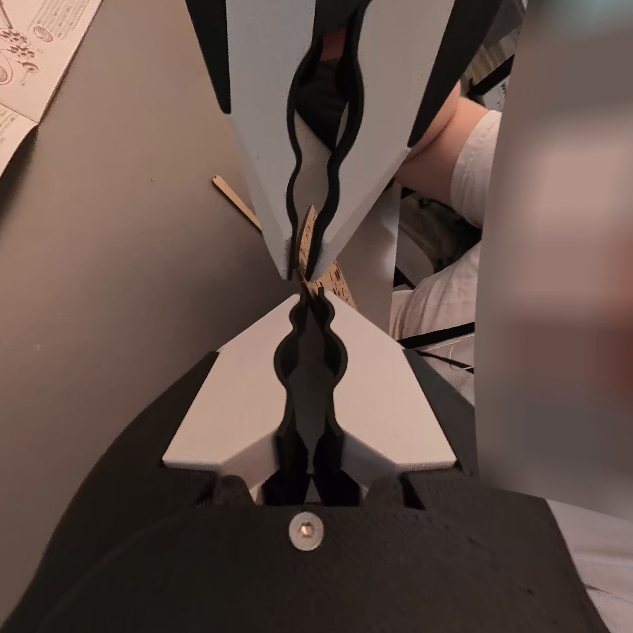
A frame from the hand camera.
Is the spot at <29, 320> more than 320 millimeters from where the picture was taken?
Nope.

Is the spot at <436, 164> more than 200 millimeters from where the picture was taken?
Yep.

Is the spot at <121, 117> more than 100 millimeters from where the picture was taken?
Yep.

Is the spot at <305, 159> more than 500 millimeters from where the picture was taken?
Nope.

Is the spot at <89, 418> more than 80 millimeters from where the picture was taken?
Yep.

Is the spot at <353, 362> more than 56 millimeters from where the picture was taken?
Yep.

